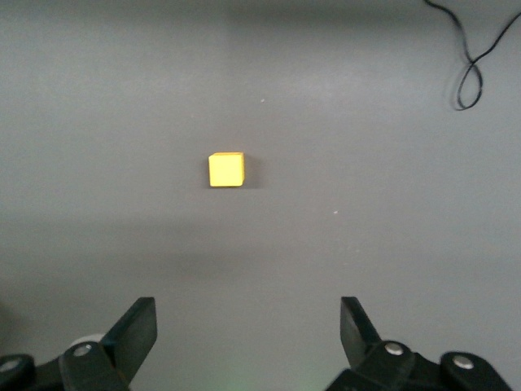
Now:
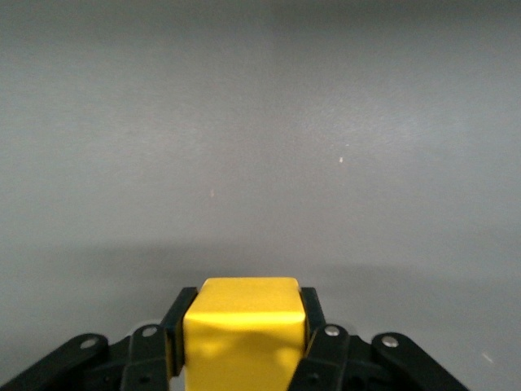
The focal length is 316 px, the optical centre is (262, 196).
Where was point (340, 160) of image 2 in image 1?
[261, 102]
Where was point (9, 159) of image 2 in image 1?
[73, 91]
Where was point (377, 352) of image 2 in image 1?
on the gripper
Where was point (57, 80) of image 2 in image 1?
[101, 46]
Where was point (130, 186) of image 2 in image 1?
[144, 111]
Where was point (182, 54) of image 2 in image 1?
[174, 36]
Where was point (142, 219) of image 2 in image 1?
[150, 130]
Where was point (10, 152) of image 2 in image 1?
[74, 87]
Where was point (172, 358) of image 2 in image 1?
on the gripper
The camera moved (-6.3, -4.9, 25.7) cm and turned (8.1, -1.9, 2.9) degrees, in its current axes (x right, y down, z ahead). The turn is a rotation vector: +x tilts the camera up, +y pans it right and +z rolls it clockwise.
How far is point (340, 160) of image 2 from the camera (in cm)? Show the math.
In image 1: (261, 102)
Lens distortion: small
Corrected for the turn = (261, 102) rotated by (-8.1, 1.9, -2.9) degrees = (268, 149)
Parallax in x = 268 - 340 = -72 px
Pixels from centre = 268 - 262 = 6 px
Depth = (focal length × move right - pixels from centre × move ahead) / parallax = (316 × (-6.3) - 6 × 25.7) / (-72) = (-1990.8 - 154.2) / (-72) = -2145 / (-72) = 29.8 cm
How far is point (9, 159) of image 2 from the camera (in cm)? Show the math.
In image 1: (73, 91)
Lens distortion: small
Corrected for the turn = (73, 91) rotated by (-8.1, 1.9, -2.9) degrees = (89, 149)
Parallax in x = 89 - 9 = 80 px
Pixels from centre = 89 - 262 = -173 px
Depth = (focal length × move right - pixels from centre × move ahead) / parallax = (316 × (-6.3) - (-173) × 25.7) / 80 = (-1990.8 - (-4446.1)) / 80 = 2455.3 / 80 = 30.7 cm
